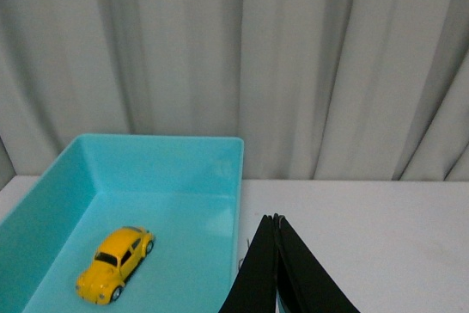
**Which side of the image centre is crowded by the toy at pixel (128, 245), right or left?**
left

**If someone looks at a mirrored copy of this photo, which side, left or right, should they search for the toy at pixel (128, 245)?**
right

